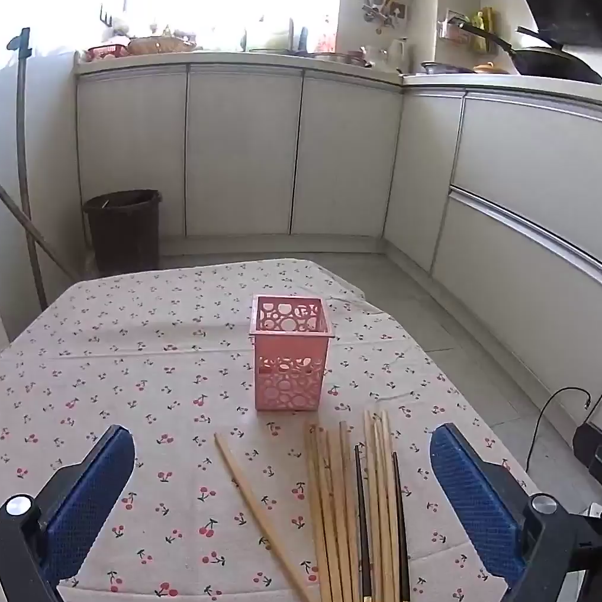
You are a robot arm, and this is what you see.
**Question:** How wide do my fingers need to spread to hold the pink perforated utensil holder? Measure in mm.
**Answer:** 67

**Question:** The pink perforated utensil holder — how long is it? Measure in mm.
**Answer:** 120

**Question:** Give me the range from the camera to the wooden chopstick at (263, 522). Measure in mm.
**Answer:** 270

